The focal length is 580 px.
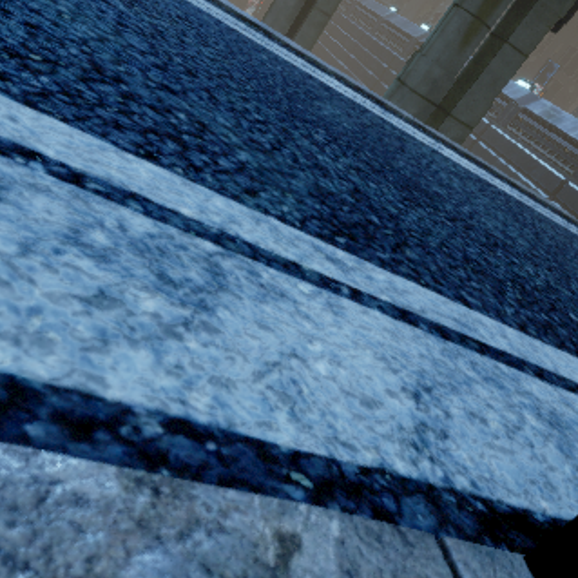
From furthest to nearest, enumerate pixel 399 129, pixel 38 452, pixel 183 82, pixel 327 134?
pixel 399 129
pixel 327 134
pixel 183 82
pixel 38 452

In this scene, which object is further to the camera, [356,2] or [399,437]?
[356,2]

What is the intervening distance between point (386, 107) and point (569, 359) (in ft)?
12.4

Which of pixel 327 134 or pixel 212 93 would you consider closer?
pixel 212 93

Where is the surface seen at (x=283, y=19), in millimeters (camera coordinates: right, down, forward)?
(-236, -9955, 20507)

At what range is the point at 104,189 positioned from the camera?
1.08 m

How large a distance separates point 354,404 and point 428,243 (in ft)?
4.07

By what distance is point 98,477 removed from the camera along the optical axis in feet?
1.92

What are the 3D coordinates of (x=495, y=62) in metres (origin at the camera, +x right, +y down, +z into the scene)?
(4.25, -4.74, 11.94)

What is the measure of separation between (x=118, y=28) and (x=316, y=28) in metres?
20.9

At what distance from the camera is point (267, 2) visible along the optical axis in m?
64.8

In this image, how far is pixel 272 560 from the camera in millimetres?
639

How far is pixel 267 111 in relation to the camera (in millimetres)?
2370

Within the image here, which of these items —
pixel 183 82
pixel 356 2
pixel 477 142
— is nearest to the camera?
pixel 183 82

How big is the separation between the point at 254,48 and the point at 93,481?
345 centimetres

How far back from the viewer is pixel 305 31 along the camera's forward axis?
21.0 meters

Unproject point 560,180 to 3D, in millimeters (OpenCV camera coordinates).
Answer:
(10818, -4472, 23688)

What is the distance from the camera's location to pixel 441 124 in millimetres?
12513

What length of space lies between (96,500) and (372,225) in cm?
150

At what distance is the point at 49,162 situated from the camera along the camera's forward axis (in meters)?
1.04

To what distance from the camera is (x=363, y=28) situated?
4315 cm

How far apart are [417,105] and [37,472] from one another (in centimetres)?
1259

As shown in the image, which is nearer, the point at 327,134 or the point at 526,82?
the point at 327,134
